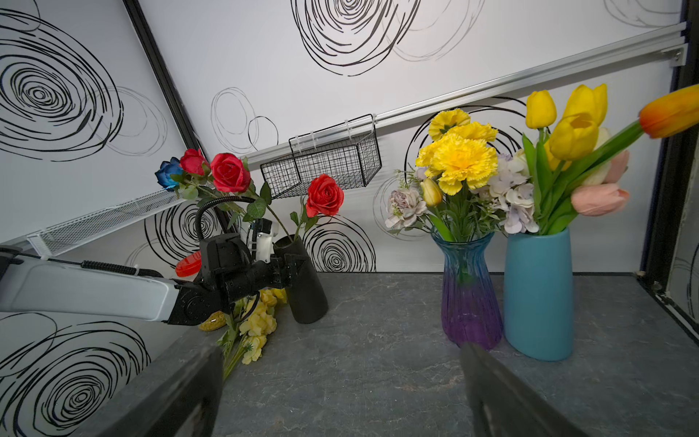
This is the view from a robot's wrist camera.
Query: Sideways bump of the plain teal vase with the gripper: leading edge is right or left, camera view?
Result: Right
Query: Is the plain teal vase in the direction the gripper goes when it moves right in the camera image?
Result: Yes
